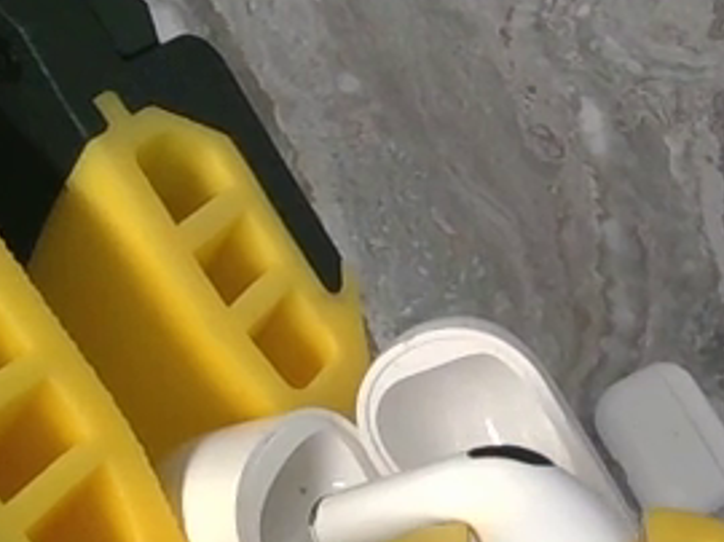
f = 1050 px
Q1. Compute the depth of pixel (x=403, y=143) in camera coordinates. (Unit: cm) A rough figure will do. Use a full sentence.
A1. Pixel (x=403, y=143) appears at a camera distance of 47 centimetres.

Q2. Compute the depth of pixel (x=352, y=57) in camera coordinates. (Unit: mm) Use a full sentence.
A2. Along the camera's viewing axis, pixel (x=352, y=57) is 487 millimetres out.

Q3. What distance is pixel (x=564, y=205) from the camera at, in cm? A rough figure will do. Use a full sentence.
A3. The range from the camera to pixel (x=564, y=205) is 46 centimetres.

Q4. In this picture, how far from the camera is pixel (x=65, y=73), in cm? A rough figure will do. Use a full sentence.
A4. Relative to the camera, pixel (x=65, y=73) sits at a depth of 12 centimetres.

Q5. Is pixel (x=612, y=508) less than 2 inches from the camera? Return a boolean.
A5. false

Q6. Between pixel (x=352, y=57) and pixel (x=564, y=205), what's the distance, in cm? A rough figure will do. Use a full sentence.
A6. The 3D distance between pixel (x=352, y=57) and pixel (x=564, y=205) comes to 12 centimetres.

